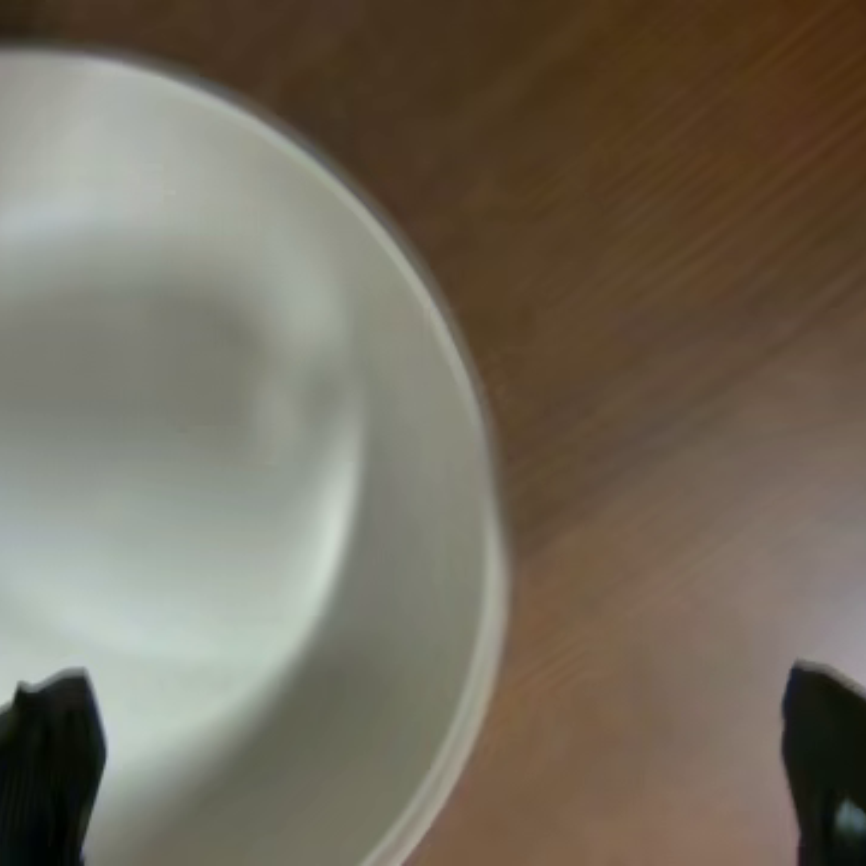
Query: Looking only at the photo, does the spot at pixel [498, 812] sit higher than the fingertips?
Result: No.
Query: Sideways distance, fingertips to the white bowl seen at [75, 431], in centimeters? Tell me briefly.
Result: Approximately 9.4 centimeters left.
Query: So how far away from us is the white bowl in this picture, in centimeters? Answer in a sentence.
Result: The white bowl sits about 20.8 centimeters away.
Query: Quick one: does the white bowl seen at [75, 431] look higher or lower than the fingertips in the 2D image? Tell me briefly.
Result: In the 2D image, the white bowl seen at [75, 431] appears higher than the fingertips.
